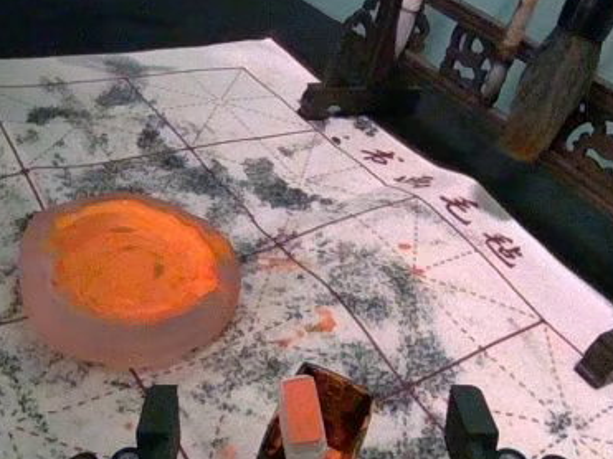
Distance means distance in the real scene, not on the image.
Measure how far the spot at pixel <370, 388> and the spot at pixel <321, 238> are from each other. Write numbers in words.
Answer: Ninety-four millimetres.
Measure how far the spot at pixel <12, 293> and the spot at pixel <291, 179> are from each other. Write numbers in words.
Answer: One hundred seventy-four millimetres.
Measure how far the spot at pixel <443, 131> and the spot at pixel <394, 403> are from each other. Write numbers in words.
Answer: Two hundred sixty-seven millimetres.
Tell me how far into the scene the spot at pixel <443, 131> sits, measured from the camera. Write numbers in words.
Answer: Four hundred eighty-three millimetres.
